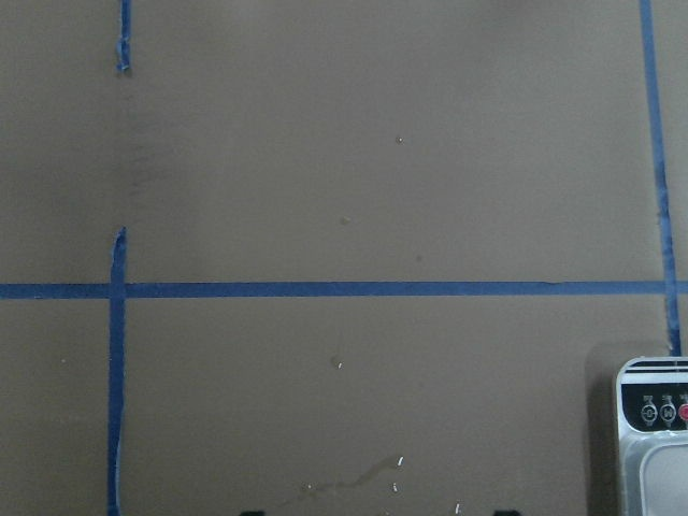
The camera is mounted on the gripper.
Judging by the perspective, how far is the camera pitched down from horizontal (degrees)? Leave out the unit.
81

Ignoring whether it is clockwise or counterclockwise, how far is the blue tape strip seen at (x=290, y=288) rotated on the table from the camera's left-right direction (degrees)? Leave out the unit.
0

